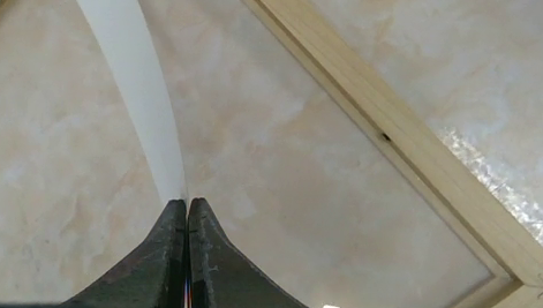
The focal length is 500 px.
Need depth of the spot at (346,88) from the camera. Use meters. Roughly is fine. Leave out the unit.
0.25

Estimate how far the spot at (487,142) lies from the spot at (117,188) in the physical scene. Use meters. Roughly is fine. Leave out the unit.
0.19

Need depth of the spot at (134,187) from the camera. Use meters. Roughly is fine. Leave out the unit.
0.28

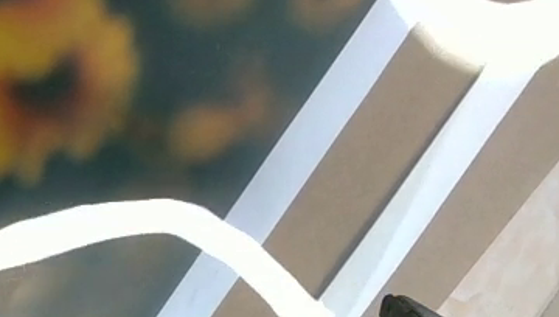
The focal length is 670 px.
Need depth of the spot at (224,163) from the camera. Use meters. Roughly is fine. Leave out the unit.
0.17

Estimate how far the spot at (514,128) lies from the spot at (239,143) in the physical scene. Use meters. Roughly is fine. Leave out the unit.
0.12

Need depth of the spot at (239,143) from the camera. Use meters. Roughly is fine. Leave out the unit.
0.17

